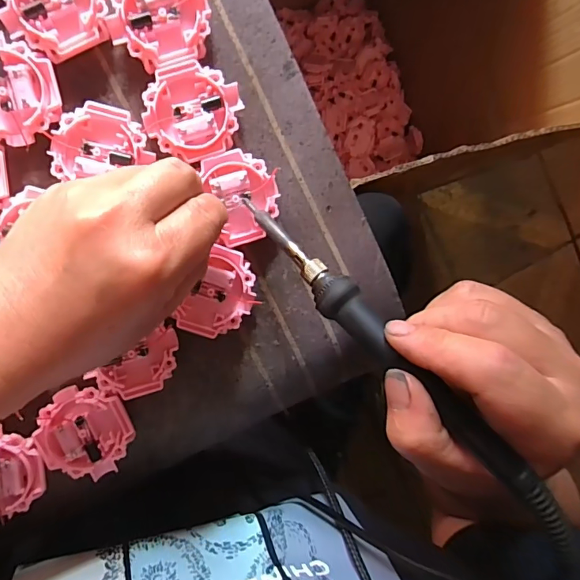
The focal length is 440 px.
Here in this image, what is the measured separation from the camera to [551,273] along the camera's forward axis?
1105mm

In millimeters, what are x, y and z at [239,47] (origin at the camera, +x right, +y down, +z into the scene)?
(-30, -142, 257)

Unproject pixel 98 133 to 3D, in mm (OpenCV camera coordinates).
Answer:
(-107, -87, 237)

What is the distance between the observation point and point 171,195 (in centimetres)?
18.5

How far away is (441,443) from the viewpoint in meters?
0.194

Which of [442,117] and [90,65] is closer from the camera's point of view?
[90,65]

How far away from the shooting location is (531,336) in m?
0.193

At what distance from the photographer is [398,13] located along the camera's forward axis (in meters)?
0.795

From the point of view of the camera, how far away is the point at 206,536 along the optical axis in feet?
0.895

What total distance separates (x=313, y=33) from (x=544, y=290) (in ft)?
2.587

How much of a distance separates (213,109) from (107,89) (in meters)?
0.063

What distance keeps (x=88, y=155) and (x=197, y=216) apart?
93mm

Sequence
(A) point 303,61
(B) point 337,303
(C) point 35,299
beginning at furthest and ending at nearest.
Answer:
(A) point 303,61 > (B) point 337,303 > (C) point 35,299

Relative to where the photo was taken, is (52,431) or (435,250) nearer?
(52,431)

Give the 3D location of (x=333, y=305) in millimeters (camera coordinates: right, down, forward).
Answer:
(20, 7, 216)

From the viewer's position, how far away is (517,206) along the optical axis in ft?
3.472

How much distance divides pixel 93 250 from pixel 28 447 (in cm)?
15.3

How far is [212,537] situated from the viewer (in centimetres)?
27.2

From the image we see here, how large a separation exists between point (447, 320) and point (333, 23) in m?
0.808

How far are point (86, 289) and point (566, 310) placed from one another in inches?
46.69

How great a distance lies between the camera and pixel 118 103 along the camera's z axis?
0.247 metres

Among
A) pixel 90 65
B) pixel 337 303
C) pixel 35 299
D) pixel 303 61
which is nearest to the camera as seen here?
pixel 35 299

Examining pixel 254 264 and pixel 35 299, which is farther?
pixel 254 264
